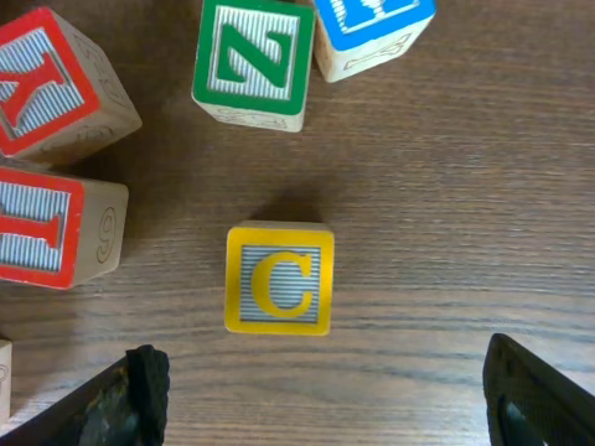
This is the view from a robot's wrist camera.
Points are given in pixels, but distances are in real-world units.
> What's the spatial distance between pixel (x=1, y=361) and pixel (x=39, y=229)? No need to be exact. Tell me briefly.
roughly 0.06 meters
> distance from pixel (x=322, y=255) to pixel (x=415, y=398)? No need to be exact. Tell me briefly.
Around 0.08 meters.
> How much distance separates the camera from pixel (x=1, y=361)? No need to be exact. Tell me briefly.
The depth is 0.14 meters.
> Could you check if pixel (x=39, y=229) is closer to the camera than 0.2 meters? (Y/N)
Y
> How much distance separates the camera from pixel (x=259, y=27)? No need to be exact. Tell me briefly.
Around 0.11 meters.
> What's farther from the viewpoint: pixel (x=253, y=103) or pixel (x=515, y=337)? Tell me briefly.
I'd go with pixel (x=515, y=337).
> Tell me how far into the scene pixel (x=322, y=255) sits, measured from the camera. No need to be exact. Tell me briefly.
Maybe 0.11 meters.
